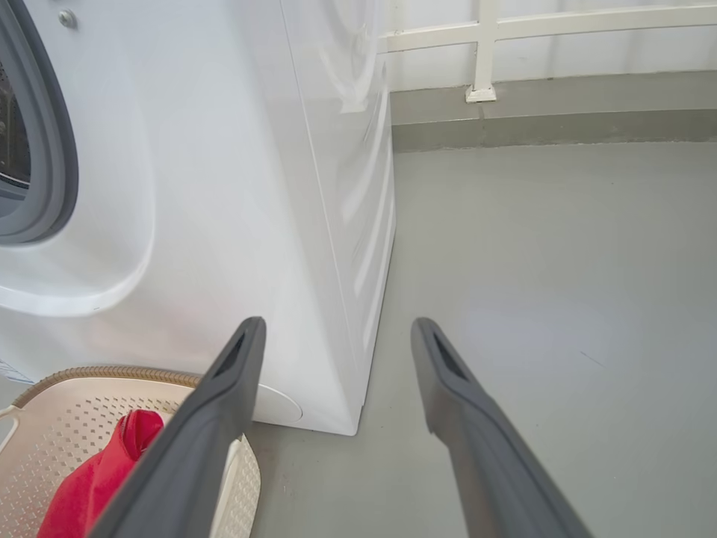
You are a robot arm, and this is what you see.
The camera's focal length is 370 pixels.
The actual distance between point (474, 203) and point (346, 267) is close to 556mm.
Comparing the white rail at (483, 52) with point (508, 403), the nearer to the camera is point (508, 403).
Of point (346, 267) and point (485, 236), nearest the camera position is point (346, 267).
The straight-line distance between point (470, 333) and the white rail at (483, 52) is 838mm.
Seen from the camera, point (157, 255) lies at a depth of 267mm.
